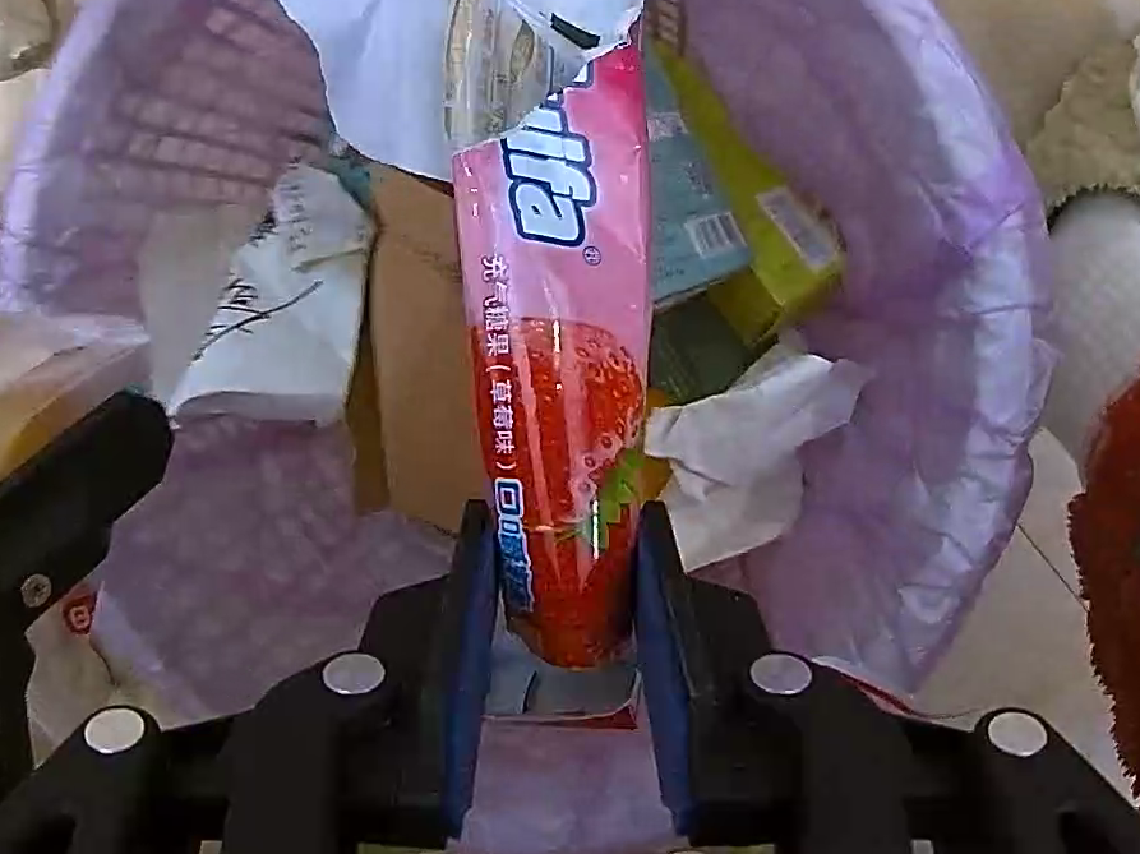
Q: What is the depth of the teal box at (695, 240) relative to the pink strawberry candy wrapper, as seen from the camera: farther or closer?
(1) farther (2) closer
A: (1)
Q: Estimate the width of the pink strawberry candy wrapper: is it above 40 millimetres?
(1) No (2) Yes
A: (1)
